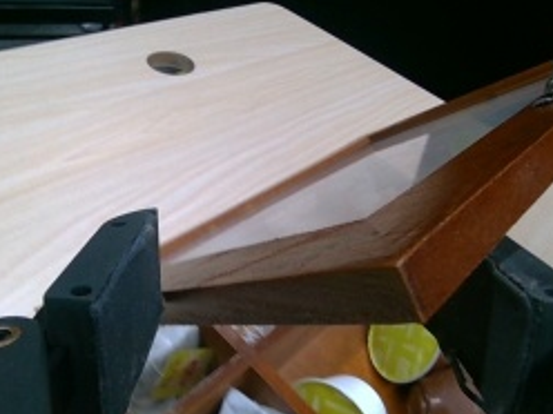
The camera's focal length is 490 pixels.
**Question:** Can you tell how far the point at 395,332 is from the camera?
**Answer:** approx. 28.1cm

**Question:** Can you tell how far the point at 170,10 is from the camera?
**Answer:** approx. 171.5cm

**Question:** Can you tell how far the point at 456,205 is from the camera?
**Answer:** approx. 7.0cm

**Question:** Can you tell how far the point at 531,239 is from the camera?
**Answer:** approx. 42.9cm

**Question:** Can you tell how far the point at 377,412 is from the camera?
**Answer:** approx. 23.0cm

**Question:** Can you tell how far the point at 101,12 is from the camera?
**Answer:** approx. 104.9cm

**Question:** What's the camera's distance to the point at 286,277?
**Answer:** approx. 7.2cm

